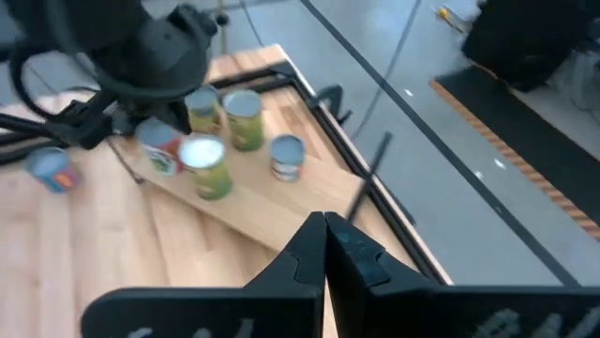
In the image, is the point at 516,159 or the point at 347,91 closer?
the point at 516,159

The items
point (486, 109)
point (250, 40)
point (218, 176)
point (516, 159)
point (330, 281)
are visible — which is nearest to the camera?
point (330, 281)

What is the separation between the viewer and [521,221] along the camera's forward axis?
156.3cm

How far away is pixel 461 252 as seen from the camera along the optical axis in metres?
1.46

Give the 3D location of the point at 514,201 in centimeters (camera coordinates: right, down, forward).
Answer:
(116.8, 16.2, 163.3)

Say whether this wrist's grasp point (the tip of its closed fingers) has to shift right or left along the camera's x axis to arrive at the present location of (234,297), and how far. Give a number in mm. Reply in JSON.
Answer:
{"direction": "left", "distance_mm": 18}

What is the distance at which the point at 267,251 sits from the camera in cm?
53.0

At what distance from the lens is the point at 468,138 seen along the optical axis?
1891mm

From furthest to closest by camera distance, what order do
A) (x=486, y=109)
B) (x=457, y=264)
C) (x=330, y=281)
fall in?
(x=486, y=109)
(x=457, y=264)
(x=330, y=281)

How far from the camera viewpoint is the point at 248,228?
0.51 meters

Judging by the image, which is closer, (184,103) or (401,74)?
(184,103)

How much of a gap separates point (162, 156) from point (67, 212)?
0.729 feet

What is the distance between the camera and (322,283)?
63mm

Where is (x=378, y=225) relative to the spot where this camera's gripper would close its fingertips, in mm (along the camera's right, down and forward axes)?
(140, 83, 461)

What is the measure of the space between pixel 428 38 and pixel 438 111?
0.92m

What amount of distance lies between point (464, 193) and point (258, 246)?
4.862ft

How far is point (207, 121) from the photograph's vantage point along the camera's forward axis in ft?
1.91

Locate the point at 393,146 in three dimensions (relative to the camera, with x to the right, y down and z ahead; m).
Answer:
(0.575, -0.146, 1.833)

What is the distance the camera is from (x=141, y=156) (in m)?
0.57

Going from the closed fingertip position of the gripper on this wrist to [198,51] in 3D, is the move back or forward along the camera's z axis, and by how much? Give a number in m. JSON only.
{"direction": "forward", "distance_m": 0.153}

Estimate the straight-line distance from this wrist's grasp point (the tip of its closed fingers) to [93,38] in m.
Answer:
0.19

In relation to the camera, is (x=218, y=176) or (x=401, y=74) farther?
(x=401, y=74)

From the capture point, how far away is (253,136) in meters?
0.57

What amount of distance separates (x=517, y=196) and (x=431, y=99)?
0.83 m

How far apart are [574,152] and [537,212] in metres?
0.60

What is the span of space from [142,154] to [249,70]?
338 millimetres

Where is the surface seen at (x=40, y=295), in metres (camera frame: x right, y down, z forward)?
(-0.400, 0.193, 0.472)
